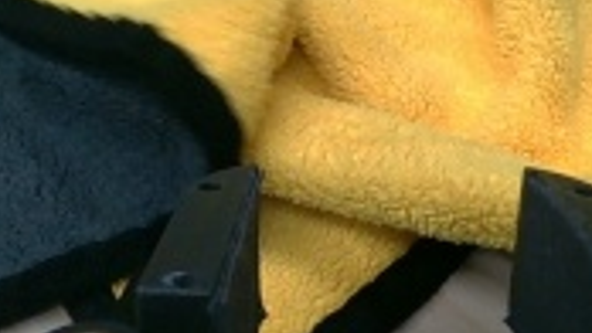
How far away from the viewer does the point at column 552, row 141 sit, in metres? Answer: 0.170 meters
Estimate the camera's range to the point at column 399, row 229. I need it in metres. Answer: 0.161 meters
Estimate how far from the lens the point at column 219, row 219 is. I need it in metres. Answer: 0.085 meters
